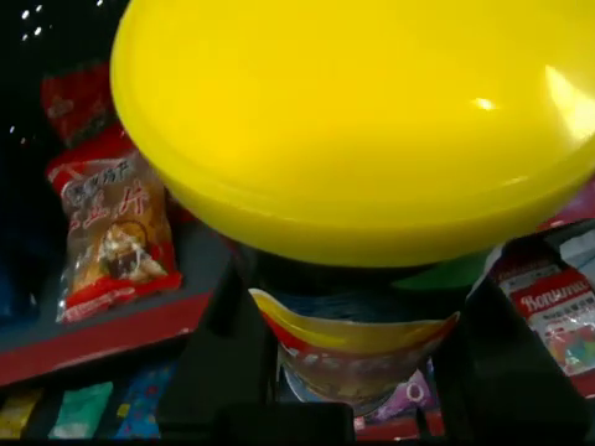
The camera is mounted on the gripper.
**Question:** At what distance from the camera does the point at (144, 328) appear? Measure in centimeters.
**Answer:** 49 centimeters

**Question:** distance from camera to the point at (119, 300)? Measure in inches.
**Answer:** 20 inches

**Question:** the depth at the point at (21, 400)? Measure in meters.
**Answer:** 1.05 meters

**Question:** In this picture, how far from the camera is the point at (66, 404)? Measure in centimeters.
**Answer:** 96 centimeters

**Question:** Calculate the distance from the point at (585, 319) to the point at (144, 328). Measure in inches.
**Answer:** 27 inches

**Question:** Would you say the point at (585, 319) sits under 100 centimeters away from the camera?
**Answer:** yes

